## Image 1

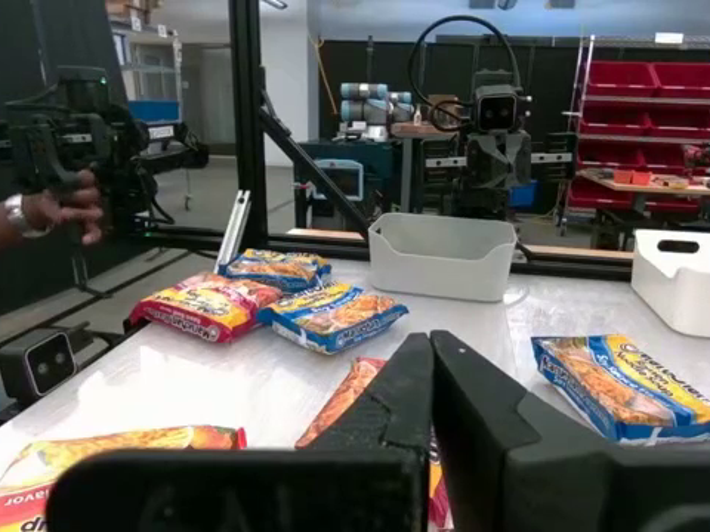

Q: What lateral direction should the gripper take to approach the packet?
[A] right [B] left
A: [A] right
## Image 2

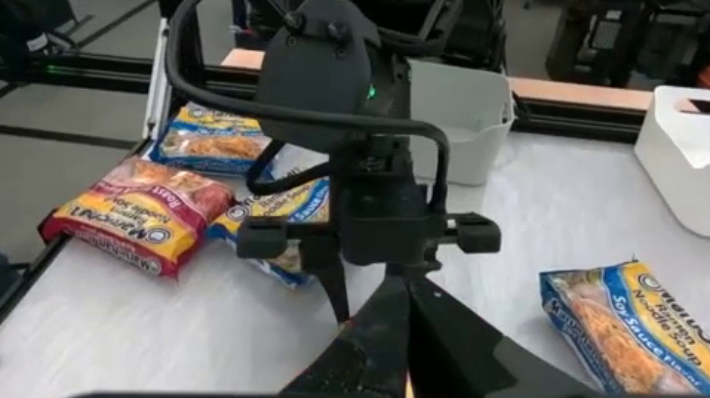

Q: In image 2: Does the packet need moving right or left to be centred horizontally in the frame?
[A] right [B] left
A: [B] left
